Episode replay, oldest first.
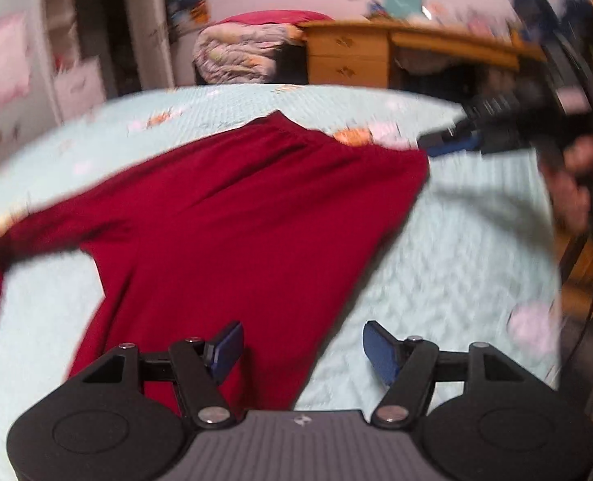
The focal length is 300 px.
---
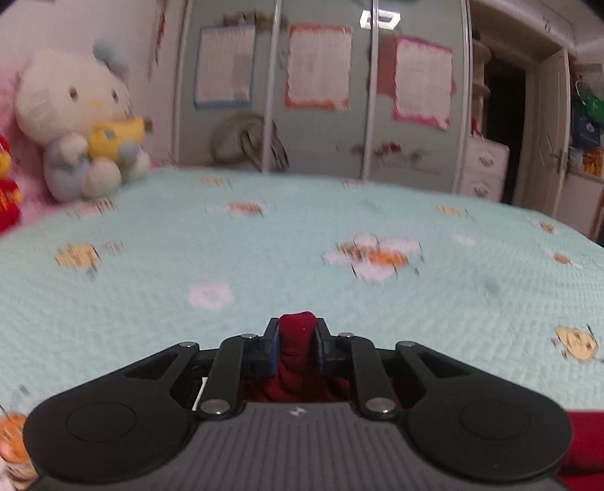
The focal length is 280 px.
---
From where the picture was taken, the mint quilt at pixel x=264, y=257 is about 40.7 cm away.
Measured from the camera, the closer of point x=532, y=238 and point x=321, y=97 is point x=532, y=238.
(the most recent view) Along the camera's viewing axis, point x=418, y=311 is 30.5 cm out.
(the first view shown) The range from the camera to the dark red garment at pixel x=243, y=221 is 28.1 cm.
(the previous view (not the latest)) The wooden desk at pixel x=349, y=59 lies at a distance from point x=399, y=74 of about 25.7 cm.
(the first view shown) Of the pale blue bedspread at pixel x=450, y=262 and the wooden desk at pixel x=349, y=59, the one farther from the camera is the wooden desk.
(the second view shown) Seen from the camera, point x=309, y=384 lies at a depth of 12.7 cm.
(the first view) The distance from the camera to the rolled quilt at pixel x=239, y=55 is 137.9 cm.
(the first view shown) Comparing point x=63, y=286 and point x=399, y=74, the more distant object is point x=399, y=74.
